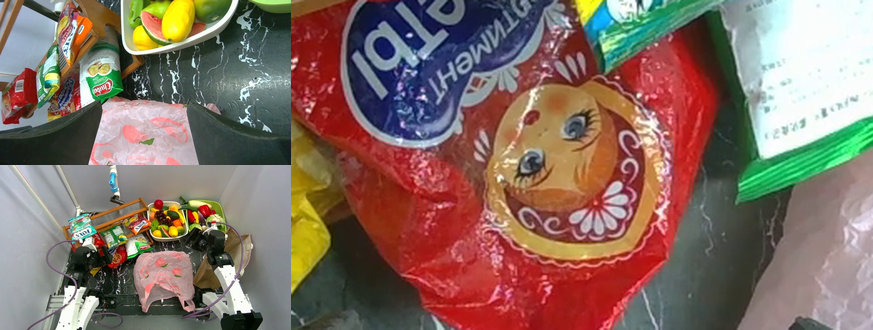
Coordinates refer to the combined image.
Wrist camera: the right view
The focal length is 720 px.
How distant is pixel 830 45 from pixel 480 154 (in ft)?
0.47

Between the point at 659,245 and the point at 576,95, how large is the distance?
62 mm

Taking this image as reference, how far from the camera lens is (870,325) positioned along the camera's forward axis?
0.29 meters

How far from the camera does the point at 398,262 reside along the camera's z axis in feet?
0.78

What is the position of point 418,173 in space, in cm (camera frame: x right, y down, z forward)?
(-5.2, 0.3, 23.2)

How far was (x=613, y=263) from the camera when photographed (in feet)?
0.86

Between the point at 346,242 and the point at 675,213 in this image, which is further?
the point at 346,242

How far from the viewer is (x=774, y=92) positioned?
28.0cm

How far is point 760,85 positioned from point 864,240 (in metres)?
0.09

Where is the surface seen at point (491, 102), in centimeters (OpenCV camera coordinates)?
(-3.2, -2.1, 25.6)

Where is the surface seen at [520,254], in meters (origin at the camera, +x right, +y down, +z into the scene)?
(-0.023, 0.033, 0.264)

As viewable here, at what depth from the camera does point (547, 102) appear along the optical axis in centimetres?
26.6

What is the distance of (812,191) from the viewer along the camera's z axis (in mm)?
354

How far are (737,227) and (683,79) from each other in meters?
0.13

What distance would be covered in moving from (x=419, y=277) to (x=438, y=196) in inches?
1.15

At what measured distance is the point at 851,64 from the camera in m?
0.29

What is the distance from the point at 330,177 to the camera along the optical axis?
25.3cm

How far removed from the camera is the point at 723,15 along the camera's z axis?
287mm

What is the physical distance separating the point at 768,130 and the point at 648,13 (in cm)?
12.5
